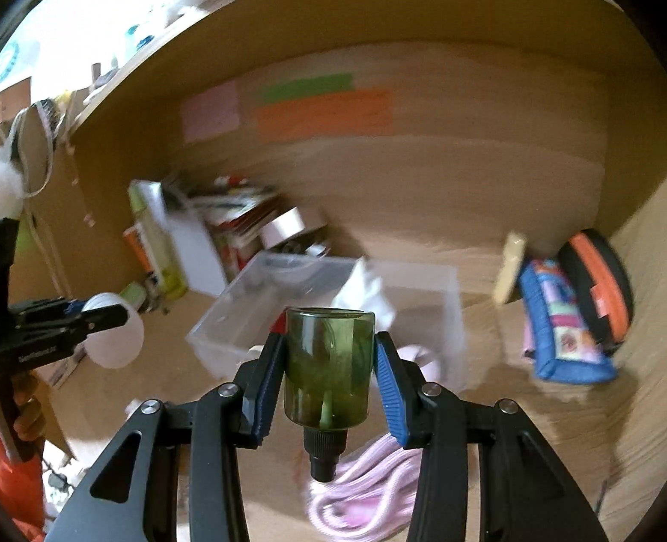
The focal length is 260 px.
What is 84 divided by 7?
12
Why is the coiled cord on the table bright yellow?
The coiled cord isn't bright yellow; it's a pale pinkish-lilac.
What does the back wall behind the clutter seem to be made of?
Wood or wood-look board
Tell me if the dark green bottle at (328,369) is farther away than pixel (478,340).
no
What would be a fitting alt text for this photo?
Gripper holding a small bottle above a cluttered desk
